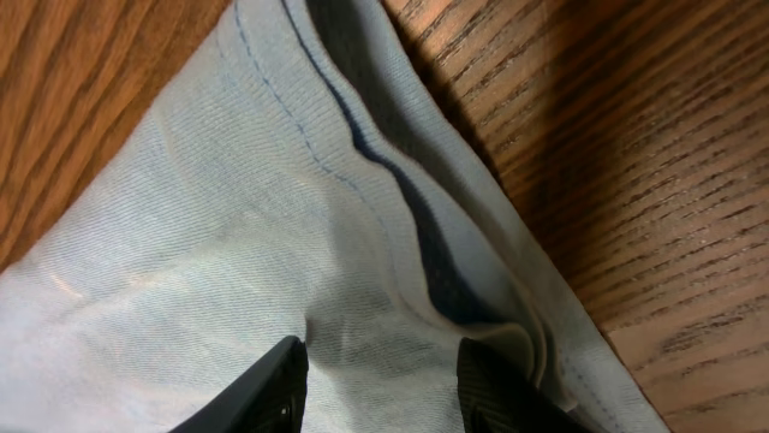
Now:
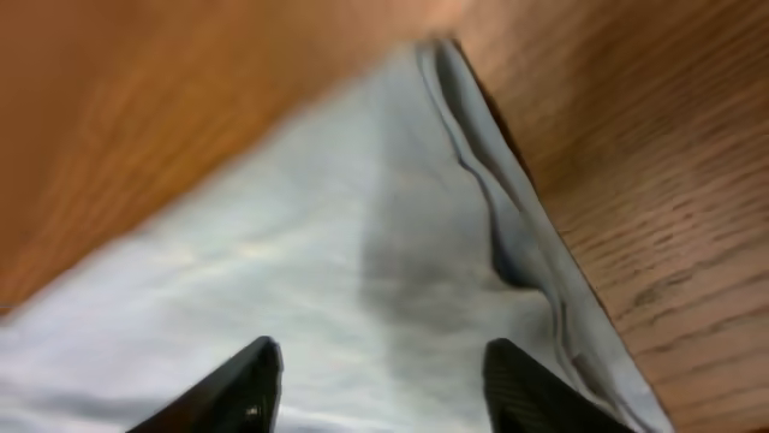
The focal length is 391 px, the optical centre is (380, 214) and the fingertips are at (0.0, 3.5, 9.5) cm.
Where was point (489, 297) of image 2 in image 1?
[450, 330]
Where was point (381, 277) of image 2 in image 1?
[310, 309]
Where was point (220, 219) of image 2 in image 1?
[103, 244]
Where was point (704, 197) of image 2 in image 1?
out of view
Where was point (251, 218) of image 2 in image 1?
[139, 242]
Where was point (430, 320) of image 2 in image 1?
[379, 359]
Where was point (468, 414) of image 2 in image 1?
out of view
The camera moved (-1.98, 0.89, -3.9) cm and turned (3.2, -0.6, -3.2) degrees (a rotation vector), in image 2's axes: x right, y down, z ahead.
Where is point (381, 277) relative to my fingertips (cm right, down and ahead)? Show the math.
Same point in image 1: (310, 309)
Lens distortion: small
Without the rotation = (310, 309) rotated by (-3.2, 0.6, 3.2) degrees = (307, 328)
Disparity in x = 307 - 381 = -74 px
Pixels from centre = 307 - 380 = -73 px
Depth = (focal length * move right - pixels from centre * move ahead) / disparity = (391 * (-1.98) - (-73) * (-3.9)) / (-74) = (-774.18 - 284.7) / (-74) = -1058.88 / (-74) = 14.3 cm
Right of the camera = (x - centre x) * depth / focal length = (381 - 380) * 14.3 / 391 = 0.0 cm
Down from the camera = (y - centre y) * depth / focal length = (277 - 214) * 14.3 / 391 = 2.3 cm
Offset = (right, down, depth) - fingertips = (0.0, 2.3, 14.3) - (0.0, 3.5, 9.5) = (0.0, -1.2, 4.8) cm
Between the fingers? no
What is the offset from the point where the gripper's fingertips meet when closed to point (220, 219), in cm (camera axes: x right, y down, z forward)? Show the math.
Same point in image 1: (103, 244)
Lens distortion: small
Without the rotation = (103, 244) rotated by (-3.2, 0.6, 3.2) degrees = (106, 250)
Disparity in x = 106 - 220 = -114 px
Pixels from centre = 106 - 380 = -274 px
Depth = (focal length * move right - pixels from centre * move ahead) / disparity = (391 * (-1.98) - (-274) * (-3.9)) / (-114) = (-774.18 - 1068.6) / (-114) = -1842.78 / (-114) = 16.2 cm
Right of the camera = (x - centre x) * depth / focal length = (220 - 380) * 16.2 / 391 = -6.6 cm
Down from the camera = (y - centre y) * depth / focal length = (219 - 214) * 16.2 / 391 = 0.2 cm
Offset = (right, down, depth) - fingertips = (-6.6, 0.2, 16.2) - (0.0, 3.5, 9.5) = (-6.6, -3.3, 6.7) cm
Between the fingers? no
